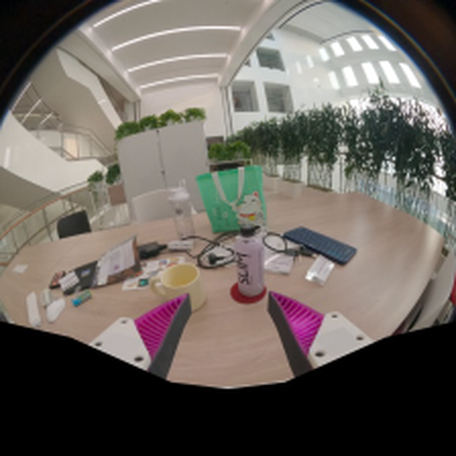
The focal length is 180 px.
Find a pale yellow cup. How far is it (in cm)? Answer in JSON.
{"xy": [176, 281], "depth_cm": 41.4}
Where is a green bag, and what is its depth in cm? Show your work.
Location: (231, 198)
Edges: (204, 204), (260, 194)
Apparent span = sqrt((260 - 204)**2 + (204 - 194)**2) = 57 px
Real span ~ 23.5 cm
Distance from the camera = focal length * real span / apparent span = 180 * 23.5 / 57 = 74.2 cm
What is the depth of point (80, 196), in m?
3.254
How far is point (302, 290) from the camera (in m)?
0.395
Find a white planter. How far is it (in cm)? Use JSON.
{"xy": [288, 188], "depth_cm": 339.1}
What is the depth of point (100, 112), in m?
3.774
